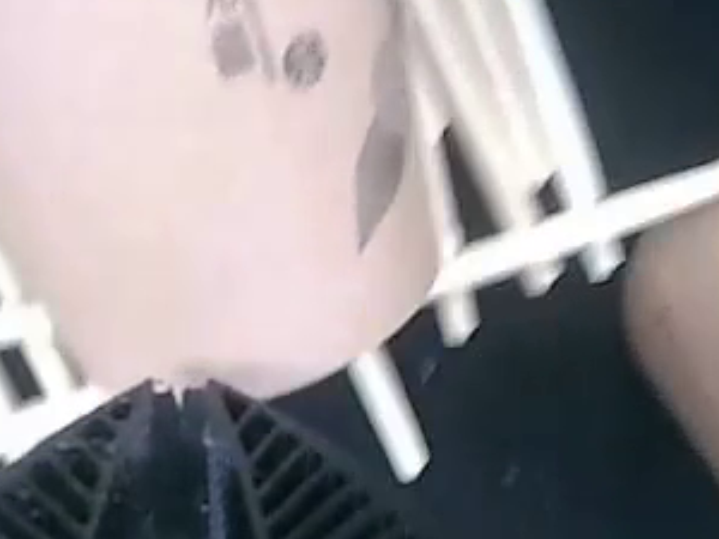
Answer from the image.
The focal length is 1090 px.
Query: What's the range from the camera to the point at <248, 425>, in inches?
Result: 4.7 in
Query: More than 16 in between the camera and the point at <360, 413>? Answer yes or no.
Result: no
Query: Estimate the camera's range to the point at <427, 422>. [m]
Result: 0.194 m
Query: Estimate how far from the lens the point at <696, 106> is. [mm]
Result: 182 mm
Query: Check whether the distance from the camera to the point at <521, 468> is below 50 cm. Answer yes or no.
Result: yes
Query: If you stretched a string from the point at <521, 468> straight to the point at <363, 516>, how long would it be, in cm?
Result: 9.8 cm
